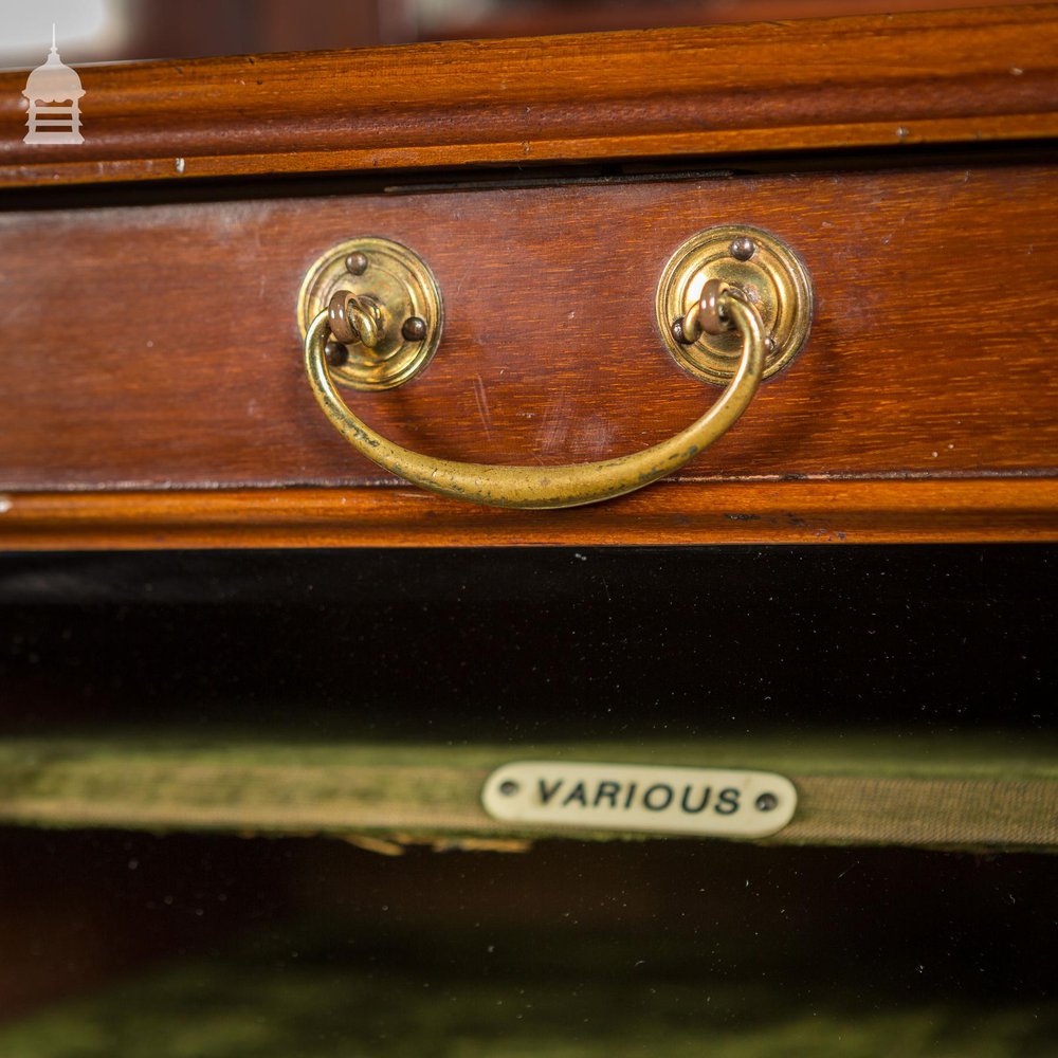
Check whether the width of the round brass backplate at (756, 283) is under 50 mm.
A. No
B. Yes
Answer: B.
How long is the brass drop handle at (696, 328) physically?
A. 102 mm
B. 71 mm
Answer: A.
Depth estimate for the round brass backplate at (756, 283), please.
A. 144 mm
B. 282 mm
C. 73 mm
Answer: B.
